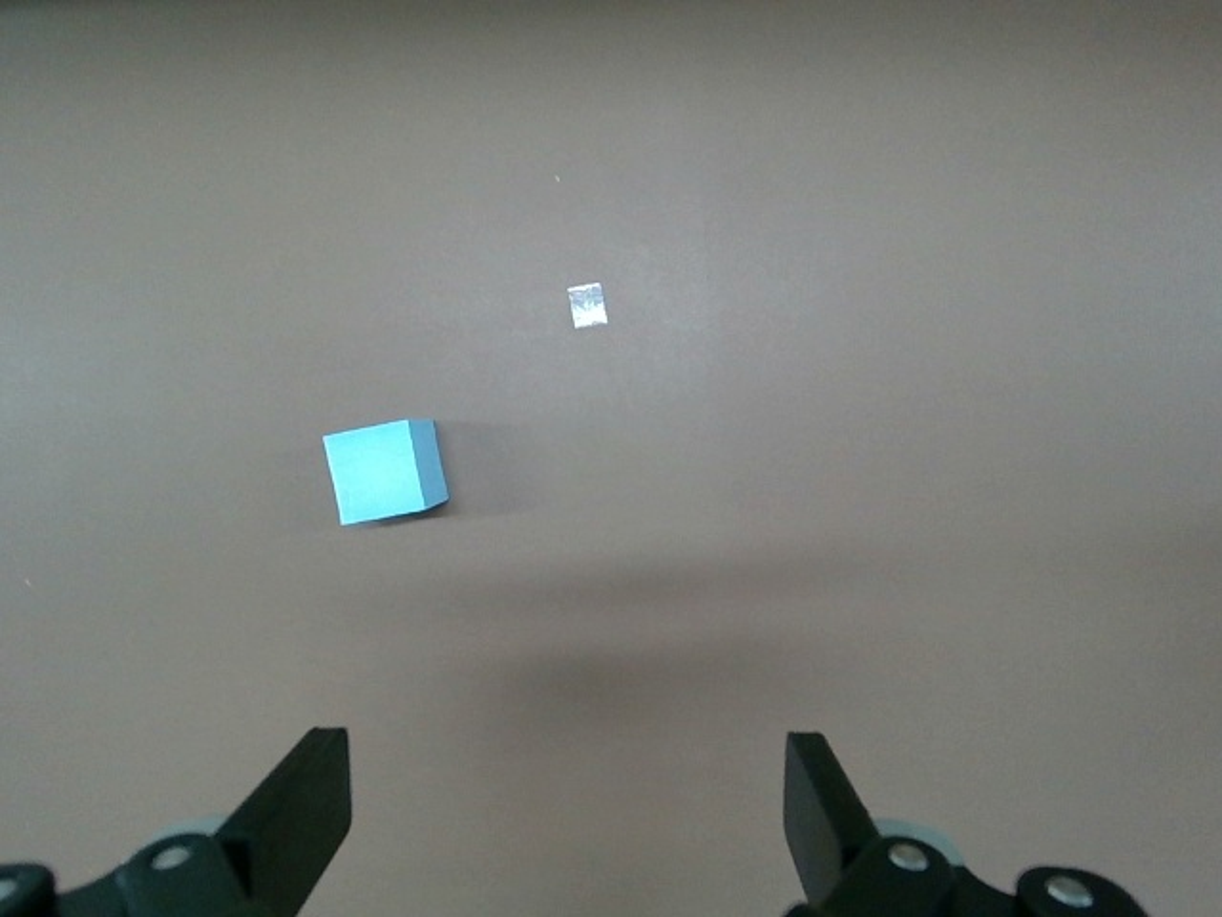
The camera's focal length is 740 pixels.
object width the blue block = 74 mm.
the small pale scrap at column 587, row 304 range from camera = 544 mm.
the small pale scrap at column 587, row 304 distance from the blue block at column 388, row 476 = 188 mm.
